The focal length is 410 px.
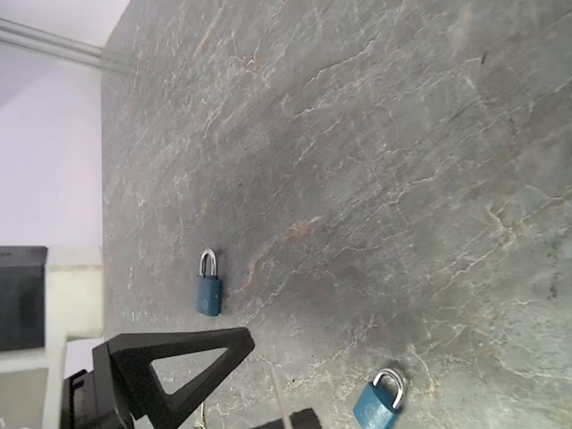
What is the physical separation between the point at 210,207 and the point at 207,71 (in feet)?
0.466

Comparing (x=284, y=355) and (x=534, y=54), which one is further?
(x=284, y=355)

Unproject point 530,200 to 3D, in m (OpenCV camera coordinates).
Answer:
(0.116, -0.006, 0.192)

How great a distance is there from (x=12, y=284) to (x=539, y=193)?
21.9 centimetres

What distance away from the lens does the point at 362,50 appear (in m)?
0.284

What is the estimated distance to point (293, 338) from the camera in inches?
12.77

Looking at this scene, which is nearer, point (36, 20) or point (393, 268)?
point (393, 268)

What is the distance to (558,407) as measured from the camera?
0.575 feet

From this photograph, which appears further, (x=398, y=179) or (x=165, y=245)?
(x=165, y=245)

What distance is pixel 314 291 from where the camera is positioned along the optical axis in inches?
12.11

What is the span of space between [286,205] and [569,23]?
8.39 inches

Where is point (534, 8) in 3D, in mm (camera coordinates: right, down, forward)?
(118, -91, 198)

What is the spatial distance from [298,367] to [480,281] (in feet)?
0.534

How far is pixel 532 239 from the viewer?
0.190m

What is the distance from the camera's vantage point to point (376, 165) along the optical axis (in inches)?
10.55

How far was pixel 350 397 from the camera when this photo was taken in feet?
0.897

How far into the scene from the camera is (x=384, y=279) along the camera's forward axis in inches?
10.09

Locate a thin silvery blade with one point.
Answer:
(287, 419)
